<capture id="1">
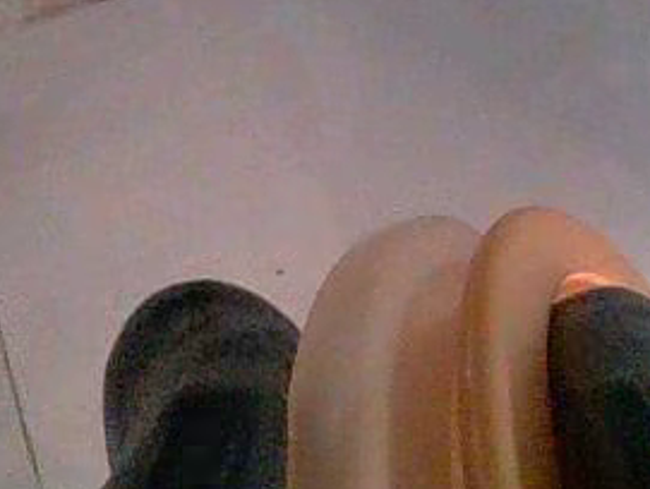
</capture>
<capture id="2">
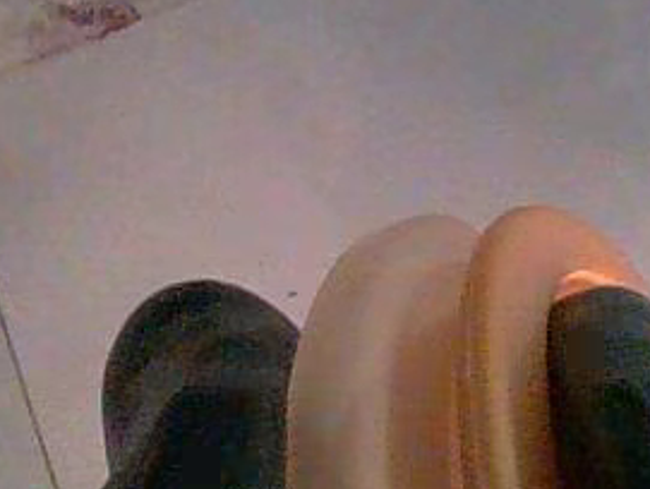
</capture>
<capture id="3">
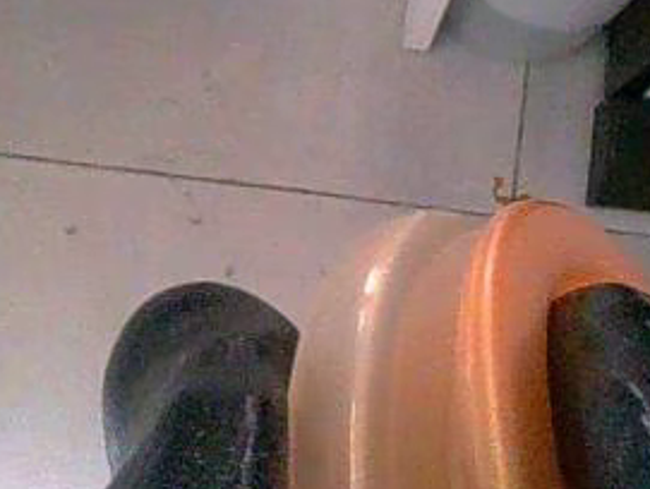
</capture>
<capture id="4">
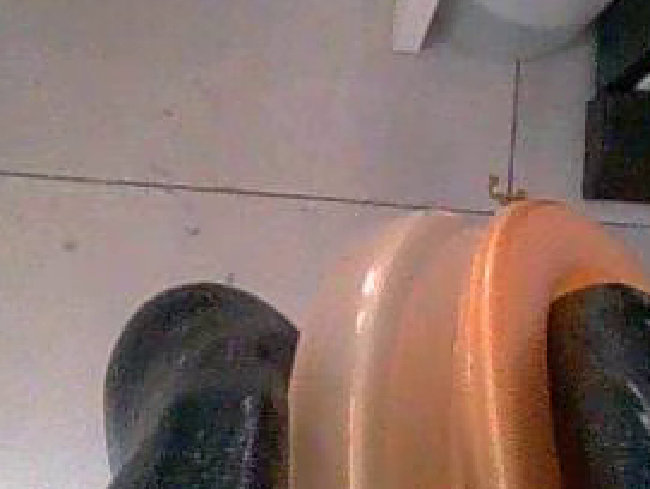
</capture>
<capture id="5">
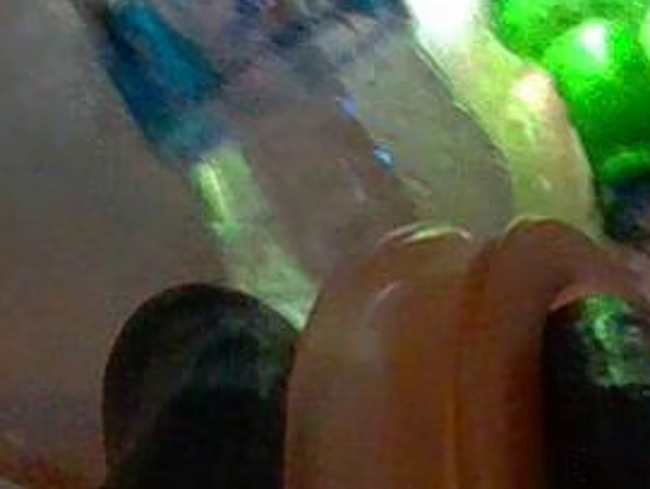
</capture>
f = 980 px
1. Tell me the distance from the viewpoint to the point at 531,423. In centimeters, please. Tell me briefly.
7.3 cm.
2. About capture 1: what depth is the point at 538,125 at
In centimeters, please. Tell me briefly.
Looks like 64.0 cm.
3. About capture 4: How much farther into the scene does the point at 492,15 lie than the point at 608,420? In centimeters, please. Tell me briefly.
Just about 56.2 cm.
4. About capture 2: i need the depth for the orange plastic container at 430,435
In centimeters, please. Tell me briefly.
Maybe 7.5 cm.
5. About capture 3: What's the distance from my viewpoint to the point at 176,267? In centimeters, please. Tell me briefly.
About 65.1 cm.
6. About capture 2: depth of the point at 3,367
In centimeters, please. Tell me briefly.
Around 63.5 cm.
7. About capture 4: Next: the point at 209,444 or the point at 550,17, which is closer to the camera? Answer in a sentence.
The closer one is the point at 209,444.
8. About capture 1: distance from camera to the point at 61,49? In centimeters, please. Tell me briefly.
Depth: 63.1 cm.
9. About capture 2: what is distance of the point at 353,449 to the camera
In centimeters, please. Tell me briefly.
Approximately 7.3 cm.
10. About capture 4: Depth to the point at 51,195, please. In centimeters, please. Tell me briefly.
Somewhere near 65.6 cm.
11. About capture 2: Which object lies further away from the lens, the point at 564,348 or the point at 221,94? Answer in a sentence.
My answer is the point at 221,94.
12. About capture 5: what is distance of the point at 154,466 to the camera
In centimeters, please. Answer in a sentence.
The camera is 6.8 cm from the point at 154,466.
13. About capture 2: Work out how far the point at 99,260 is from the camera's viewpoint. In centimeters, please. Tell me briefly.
About 63.6 cm from the camera.
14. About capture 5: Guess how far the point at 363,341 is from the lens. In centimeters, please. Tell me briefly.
Somewhere near 8.2 cm.
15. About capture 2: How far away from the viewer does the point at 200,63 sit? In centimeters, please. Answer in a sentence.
It's about 63.6 cm away.
